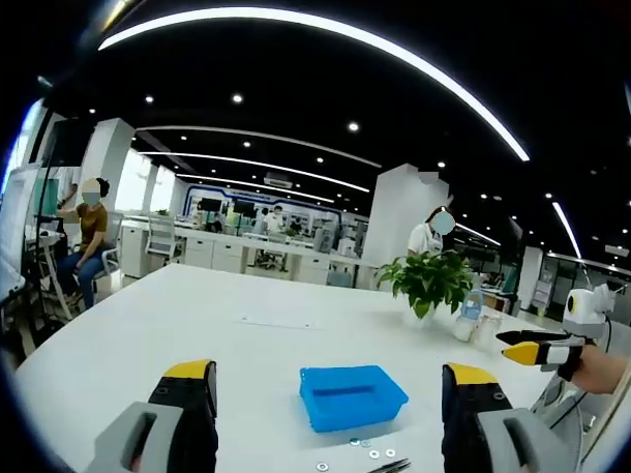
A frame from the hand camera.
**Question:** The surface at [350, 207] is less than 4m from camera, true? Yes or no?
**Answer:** no

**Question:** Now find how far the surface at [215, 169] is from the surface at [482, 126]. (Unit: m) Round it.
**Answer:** 6.3m

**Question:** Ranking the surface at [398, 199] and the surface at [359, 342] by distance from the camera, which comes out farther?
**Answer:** the surface at [398, 199]

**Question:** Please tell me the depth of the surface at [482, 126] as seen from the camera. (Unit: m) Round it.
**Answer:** 1.8m

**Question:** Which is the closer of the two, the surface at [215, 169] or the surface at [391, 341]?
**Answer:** the surface at [391, 341]

